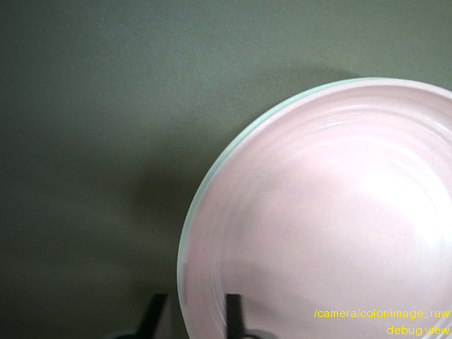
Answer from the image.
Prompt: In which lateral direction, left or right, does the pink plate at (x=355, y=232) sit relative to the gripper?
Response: Right

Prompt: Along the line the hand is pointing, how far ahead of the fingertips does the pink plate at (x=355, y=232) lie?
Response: 4.5 cm

